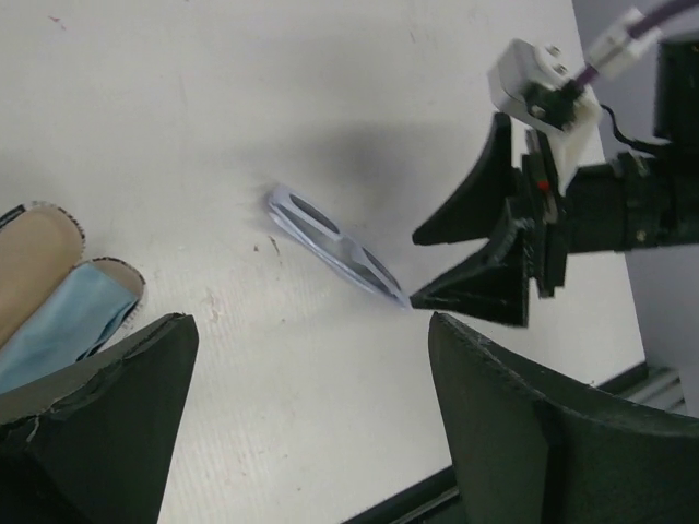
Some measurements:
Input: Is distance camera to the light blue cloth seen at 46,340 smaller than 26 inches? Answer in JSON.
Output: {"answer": true}
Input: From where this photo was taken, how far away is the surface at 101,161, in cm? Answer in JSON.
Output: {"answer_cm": 31.4}
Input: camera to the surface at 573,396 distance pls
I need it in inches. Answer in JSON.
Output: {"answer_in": 3.3}
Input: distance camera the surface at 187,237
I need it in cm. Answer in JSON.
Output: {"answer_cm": 34.0}
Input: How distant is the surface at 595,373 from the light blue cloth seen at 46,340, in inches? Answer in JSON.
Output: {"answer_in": 22.5}
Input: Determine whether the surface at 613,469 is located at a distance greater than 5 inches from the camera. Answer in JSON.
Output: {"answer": false}
